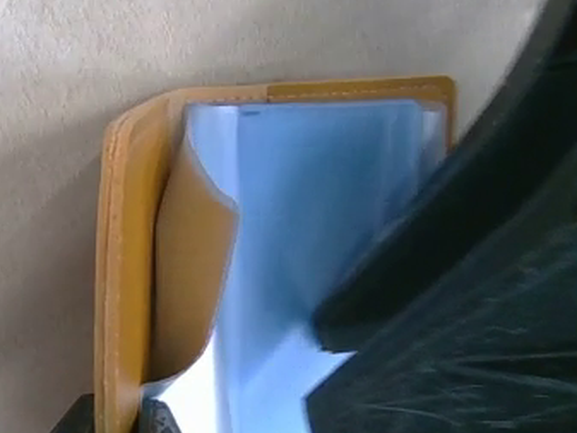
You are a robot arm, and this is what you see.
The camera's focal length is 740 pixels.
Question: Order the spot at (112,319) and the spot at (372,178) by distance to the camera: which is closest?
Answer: spot at (112,319)

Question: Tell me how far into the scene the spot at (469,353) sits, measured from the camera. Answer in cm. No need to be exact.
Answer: 14

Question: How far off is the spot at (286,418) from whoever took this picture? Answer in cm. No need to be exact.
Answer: 19

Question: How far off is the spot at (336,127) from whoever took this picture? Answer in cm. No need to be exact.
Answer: 19

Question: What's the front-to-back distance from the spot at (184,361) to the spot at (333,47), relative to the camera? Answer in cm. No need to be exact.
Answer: 4

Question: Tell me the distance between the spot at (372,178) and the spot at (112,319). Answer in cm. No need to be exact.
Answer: 9

